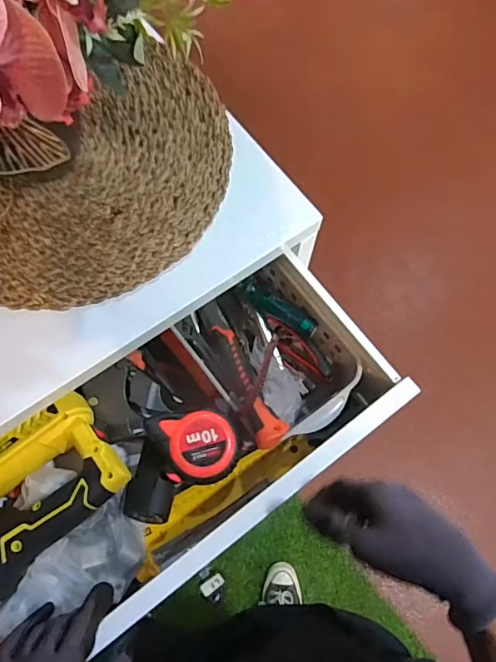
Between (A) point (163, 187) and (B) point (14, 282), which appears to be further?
(A) point (163, 187)

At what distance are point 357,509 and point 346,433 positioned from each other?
0.364ft

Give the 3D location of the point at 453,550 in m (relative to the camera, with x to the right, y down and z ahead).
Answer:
(0.151, 0.163, 0.336)

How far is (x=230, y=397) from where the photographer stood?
501 millimetres

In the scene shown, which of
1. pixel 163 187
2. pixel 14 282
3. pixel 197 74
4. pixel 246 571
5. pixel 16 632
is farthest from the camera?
pixel 246 571

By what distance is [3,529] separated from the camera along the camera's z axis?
0.431 metres

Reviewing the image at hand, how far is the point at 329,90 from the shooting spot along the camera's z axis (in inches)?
84.28

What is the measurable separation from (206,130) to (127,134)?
0.084 m

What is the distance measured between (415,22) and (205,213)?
2.026m

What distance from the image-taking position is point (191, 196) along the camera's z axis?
51.3 cm

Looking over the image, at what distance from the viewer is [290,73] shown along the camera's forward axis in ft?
6.966

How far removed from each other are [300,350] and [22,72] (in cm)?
38.7

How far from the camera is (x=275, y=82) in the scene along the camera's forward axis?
213.9 centimetres

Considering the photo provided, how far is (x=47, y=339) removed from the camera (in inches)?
17.96

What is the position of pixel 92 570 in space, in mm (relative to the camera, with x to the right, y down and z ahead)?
(-156, 241, 455)

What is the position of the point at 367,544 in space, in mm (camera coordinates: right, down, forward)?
(92, 165, 351)

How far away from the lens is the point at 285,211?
0.524 meters

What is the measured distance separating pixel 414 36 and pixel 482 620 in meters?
2.337

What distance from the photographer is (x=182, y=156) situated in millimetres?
532

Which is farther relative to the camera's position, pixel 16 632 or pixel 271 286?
pixel 271 286

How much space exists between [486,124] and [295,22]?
0.897 meters

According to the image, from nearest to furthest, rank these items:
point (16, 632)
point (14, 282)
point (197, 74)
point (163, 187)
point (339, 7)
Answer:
point (16, 632) → point (14, 282) → point (163, 187) → point (197, 74) → point (339, 7)

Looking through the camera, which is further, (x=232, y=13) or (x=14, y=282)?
(x=232, y=13)
